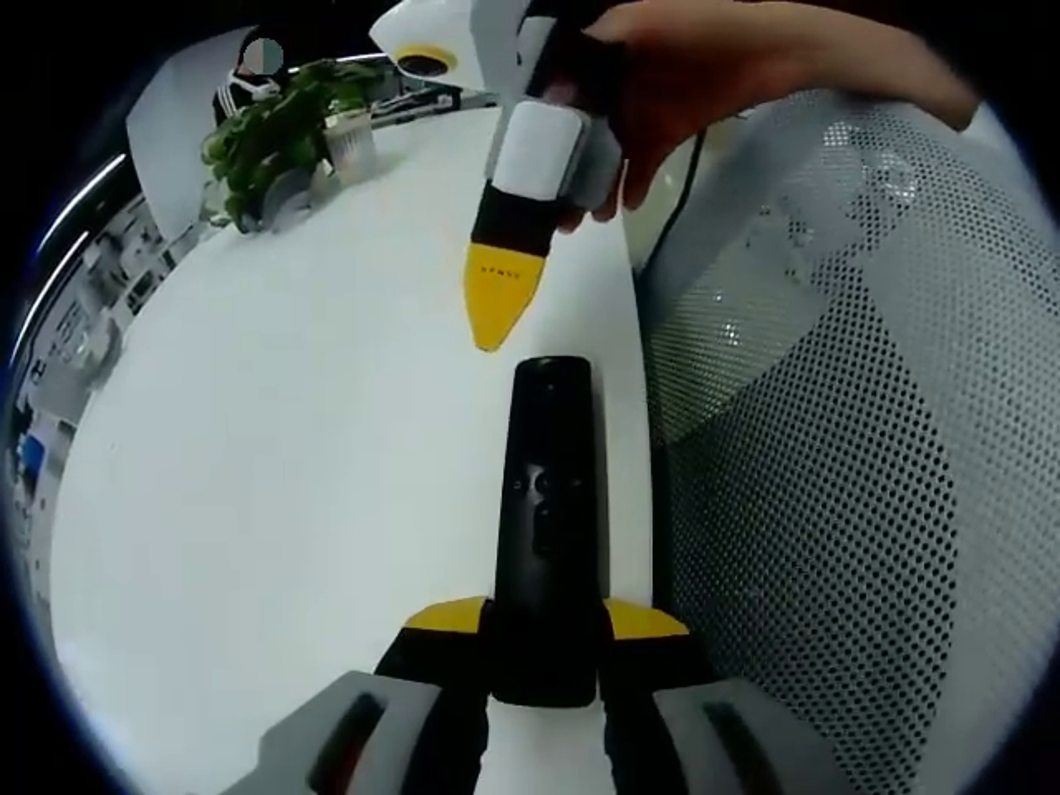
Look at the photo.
Can you estimate how wide the black remote control actually is?
Answer: Around 3.5 cm, I'd say.
Give me the range from the camera to the black remote control.
Answer: About 10.2 cm.
